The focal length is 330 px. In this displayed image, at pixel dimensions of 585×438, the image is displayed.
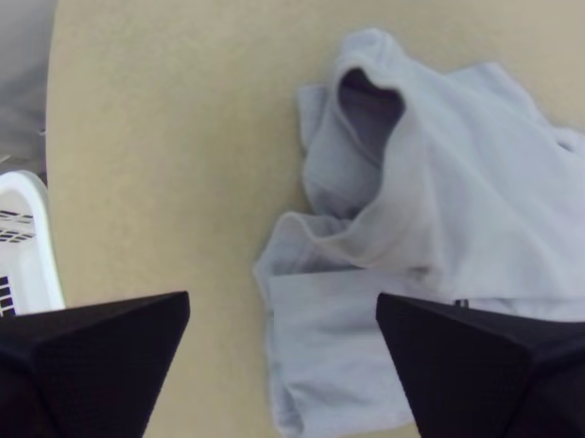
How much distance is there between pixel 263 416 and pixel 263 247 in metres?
0.124

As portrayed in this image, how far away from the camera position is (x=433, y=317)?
0.248 feet

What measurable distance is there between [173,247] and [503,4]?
12.57 inches

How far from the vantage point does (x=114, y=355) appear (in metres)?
0.061

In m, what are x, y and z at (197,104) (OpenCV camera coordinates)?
(-0.061, -0.075, 0.196)

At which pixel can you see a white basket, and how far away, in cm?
(46, 251), 20.5 cm

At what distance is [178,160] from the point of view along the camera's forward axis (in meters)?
0.198

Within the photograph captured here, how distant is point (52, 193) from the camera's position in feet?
0.669

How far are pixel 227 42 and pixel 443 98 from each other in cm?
14.7

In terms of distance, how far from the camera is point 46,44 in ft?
1.084

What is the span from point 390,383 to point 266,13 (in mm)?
254

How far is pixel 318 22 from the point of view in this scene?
19.1 cm

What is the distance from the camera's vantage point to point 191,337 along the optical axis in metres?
0.202

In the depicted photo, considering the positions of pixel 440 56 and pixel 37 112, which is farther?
pixel 37 112

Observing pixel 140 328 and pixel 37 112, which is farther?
pixel 37 112

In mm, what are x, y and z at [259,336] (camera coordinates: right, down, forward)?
(-21, 76, 200)

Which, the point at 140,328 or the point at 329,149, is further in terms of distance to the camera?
the point at 329,149

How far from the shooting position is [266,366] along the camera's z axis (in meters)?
0.200
